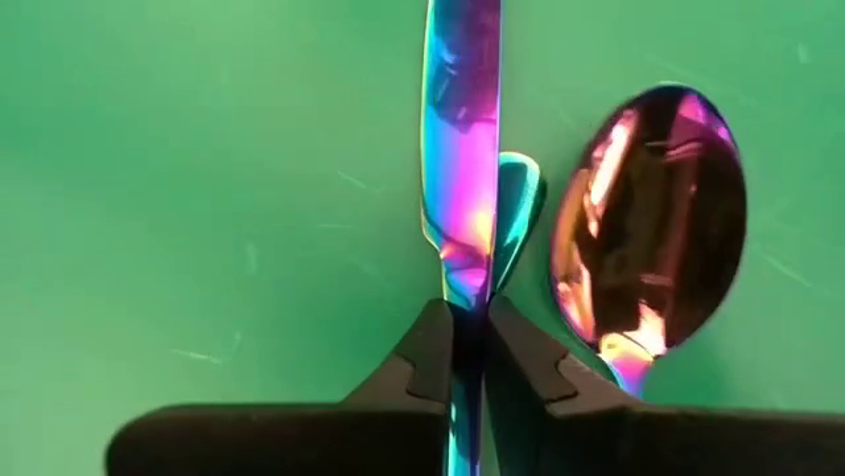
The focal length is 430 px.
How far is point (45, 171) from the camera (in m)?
0.118
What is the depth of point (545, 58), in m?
0.104
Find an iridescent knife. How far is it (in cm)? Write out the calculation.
Pixel: (458, 132)
Endpoints: (426, 237), (494, 238)
Span in the image = √((494 - 426)² + (238 - 237)²) = 68 px
Actual span ≈ 1.6 cm
Depth = focal length · actual span / span in the image = 430 · 1.6 / 68 = 10.1 cm
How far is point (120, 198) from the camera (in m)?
0.115
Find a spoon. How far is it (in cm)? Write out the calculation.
Pixel: (650, 226)
Endpoints: (568, 321), (730, 135)
Span in the image = √((730 - 568)² + (321 - 135)²) = 247 px
Actual span ≈ 5.4 cm
Depth = focal length · actual span / span in the image = 430 · 5.4 / 247 = 9.4 cm
